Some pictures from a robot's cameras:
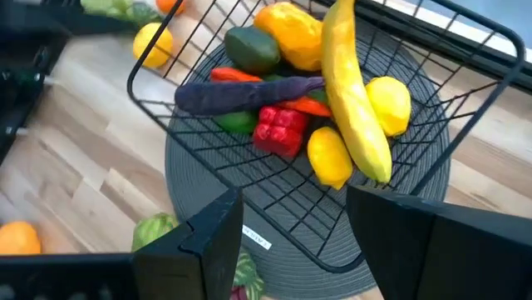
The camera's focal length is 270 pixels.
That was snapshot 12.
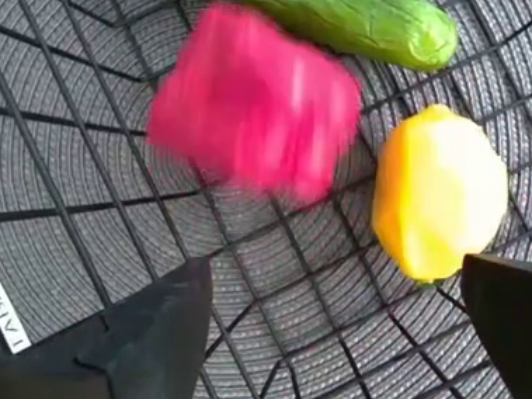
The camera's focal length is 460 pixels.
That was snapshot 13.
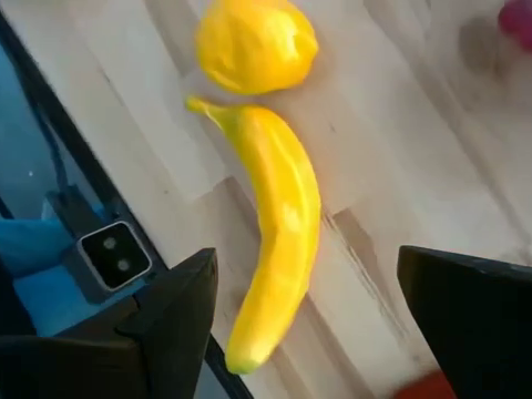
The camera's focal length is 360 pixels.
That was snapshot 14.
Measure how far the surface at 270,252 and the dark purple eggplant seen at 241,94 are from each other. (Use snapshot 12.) 20.5 cm
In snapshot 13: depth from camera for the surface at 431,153 17.4 cm
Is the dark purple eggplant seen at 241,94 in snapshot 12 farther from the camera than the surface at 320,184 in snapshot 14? Yes
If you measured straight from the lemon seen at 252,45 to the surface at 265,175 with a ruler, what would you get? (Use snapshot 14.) 6.5 cm
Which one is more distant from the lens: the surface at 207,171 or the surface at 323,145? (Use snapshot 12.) The surface at 207,171
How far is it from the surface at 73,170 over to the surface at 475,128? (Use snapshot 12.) 58.9 cm
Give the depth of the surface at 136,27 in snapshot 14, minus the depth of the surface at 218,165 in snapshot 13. 6.5 cm
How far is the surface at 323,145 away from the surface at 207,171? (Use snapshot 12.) 17.4 cm
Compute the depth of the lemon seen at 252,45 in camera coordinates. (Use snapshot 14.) 16.7 cm
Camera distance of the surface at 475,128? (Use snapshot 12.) 30.3 cm
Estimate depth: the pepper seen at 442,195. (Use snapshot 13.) 17.2 cm
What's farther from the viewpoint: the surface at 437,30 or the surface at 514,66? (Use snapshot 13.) The surface at 514,66
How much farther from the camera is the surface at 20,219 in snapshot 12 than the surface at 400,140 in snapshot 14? 28.0 cm
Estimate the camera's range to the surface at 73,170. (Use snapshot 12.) 45.2 cm
